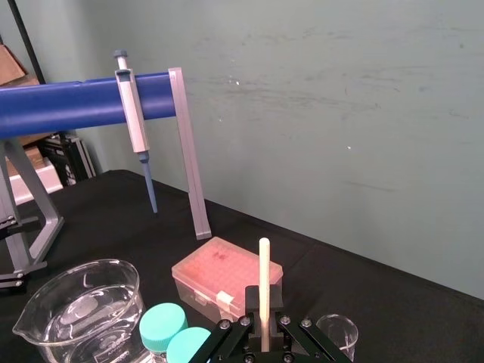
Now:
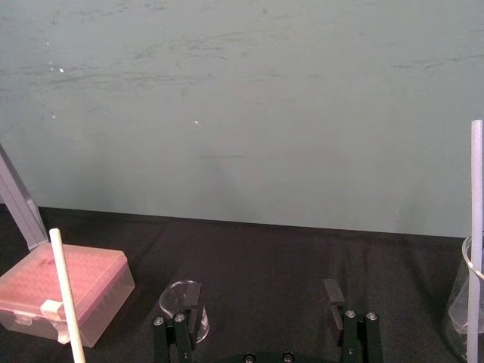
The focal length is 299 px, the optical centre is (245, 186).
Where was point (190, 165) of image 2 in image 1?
[331, 186]
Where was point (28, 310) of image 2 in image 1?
[206, 293]
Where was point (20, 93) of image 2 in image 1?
[200, 97]
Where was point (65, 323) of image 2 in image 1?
[232, 315]
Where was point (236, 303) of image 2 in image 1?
[381, 353]
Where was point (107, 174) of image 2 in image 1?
[250, 177]
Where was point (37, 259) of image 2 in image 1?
[210, 250]
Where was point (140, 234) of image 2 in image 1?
[286, 248]
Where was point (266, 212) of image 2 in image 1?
[401, 254]
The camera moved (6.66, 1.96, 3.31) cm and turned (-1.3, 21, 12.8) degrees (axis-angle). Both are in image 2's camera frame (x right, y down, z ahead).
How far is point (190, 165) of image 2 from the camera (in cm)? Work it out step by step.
Same point in image 1: (331, 186)
Lens distortion: small
Corrected for the turn = (331, 186) rotated by (1.3, -21, -12.8) degrees = (217, 173)
Shift in x = 217 − 190 = 27 px
Pixels from centre = 217 − 245 = -28 px
Depth = (focal length × move right − pixels from centre × move ahead) ÷ shift = (299 × 6.66 − (-28) × 3.31) ÷ 27 = (1991.34 − (-92.68)) ÷ 27 = 2084.02 ÷ 27 = 77.2 cm
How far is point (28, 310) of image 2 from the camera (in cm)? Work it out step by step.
Same point in image 1: (206, 293)
Lens distortion: small
Corrected for the turn = (206, 293) rotated by (1.3, -21, -12.8) degrees = (113, 316)
Shift in x = 113 − 28 = 85 px
Pixels from centre = 113 − 245 = -132 px
Depth = (focal length × move right − pixels from centre × move ahead) ÷ shift = (299 × 6.66 − (-132) × 3.31) ÷ 85 = (1991.34 − (-436.92)) ÷ 85 = 2428.26 ÷ 85 = 28.6 cm
